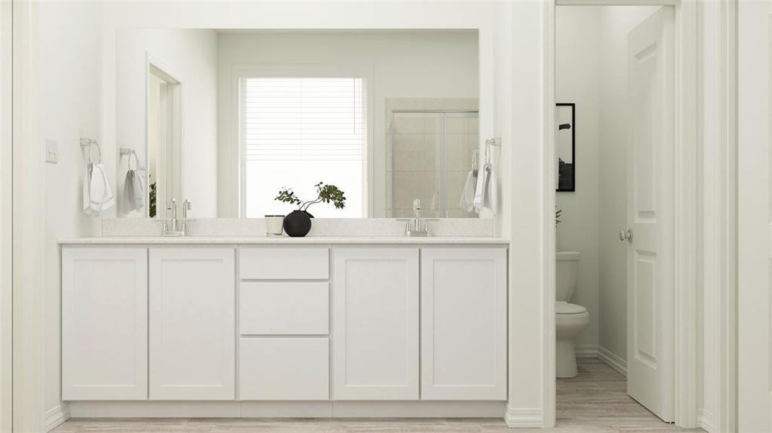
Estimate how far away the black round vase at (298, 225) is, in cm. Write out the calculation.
Edge pixels: (282, 224), (312, 224)
Real size ≈ 15.3 cm
Apparent size = 312 - 282 = 30 px
Focal length ≈ 600 px
Distance = focal length * real size / apparent size = 600 * 15.3 / 30 = 306.0 cm
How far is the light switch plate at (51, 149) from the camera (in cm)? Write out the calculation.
Edge pixels: (51, 138), (51, 163)
Real size ≈ 11.3 cm
Apparent size = 163 - 138 = 25 px
Distance = focal length * real size / apparent size = 600 * 11.3 / 25 = 271.2 cm
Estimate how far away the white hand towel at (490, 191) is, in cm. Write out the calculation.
Edge pixels: (492, 164), (490, 210)
Real size ≈ 23.5 cm
Apparent size = sqrt((492 - 490)^2 + (210 - 164)^2) = 46 px
Distance = focal length * real size / apparent size = 600 * 23.5 / 46 = 306.5 cm
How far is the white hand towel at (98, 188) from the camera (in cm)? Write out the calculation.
Edge pixels: (98, 163), (98, 214)
Real size ≈ 25.6 cm
Apparent size = 214 - 163 = 51 px
Distance = focal length * real size / apparent size = 600 * 25.6 / 51 = 301.2 cm
